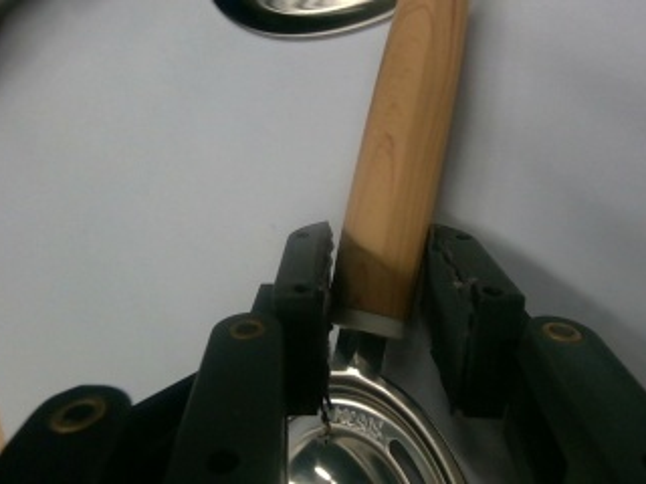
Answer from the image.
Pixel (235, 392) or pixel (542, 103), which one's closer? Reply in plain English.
Pixel (235, 392) sits closer.

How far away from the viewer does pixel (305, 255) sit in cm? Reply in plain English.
Around 9 cm.

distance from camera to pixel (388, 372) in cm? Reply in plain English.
The camera is 9 cm from pixel (388, 372).

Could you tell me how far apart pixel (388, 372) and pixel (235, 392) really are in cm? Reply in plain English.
Around 5 cm.

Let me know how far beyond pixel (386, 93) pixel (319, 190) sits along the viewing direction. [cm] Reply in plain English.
Looks like 4 cm.

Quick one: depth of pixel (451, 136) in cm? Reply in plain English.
12 cm, roughly.

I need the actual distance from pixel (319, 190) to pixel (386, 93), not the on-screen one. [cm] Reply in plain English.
That's roughly 5 cm.

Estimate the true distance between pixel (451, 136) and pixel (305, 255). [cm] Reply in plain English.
6 cm

